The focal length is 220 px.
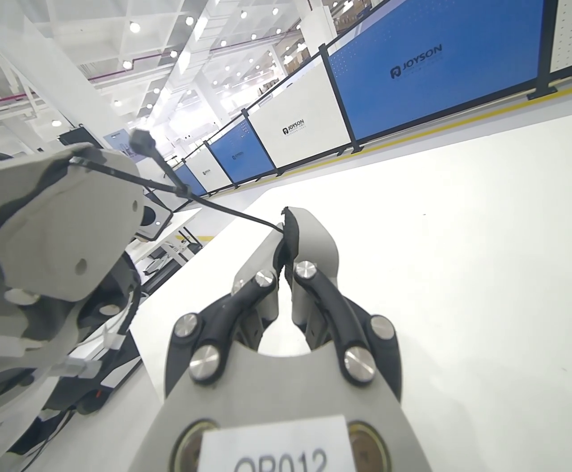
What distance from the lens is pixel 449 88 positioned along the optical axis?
5.409 ft

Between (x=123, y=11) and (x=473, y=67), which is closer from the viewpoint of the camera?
(x=473, y=67)

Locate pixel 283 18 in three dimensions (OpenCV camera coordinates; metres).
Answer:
(-0.167, -6.547, 6.362)

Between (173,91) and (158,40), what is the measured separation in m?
1.092

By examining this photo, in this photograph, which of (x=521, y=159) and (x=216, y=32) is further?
(x=216, y=32)

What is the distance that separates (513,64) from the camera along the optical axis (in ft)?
4.544

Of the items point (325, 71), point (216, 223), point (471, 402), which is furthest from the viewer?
point (216, 223)

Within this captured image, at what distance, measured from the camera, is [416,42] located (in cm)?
158.7

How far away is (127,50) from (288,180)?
19.147 ft

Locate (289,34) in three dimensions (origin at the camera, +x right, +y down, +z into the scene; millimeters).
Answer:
(37, -6252, 6596)

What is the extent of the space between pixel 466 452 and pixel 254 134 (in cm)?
312.1

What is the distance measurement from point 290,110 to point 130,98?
5794mm

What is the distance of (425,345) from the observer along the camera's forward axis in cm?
16.9

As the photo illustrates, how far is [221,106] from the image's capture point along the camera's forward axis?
629.5 centimetres

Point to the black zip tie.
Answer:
(224, 209)

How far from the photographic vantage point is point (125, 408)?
1.208 m

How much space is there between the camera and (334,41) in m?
1.835

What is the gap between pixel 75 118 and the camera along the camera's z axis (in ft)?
12.390
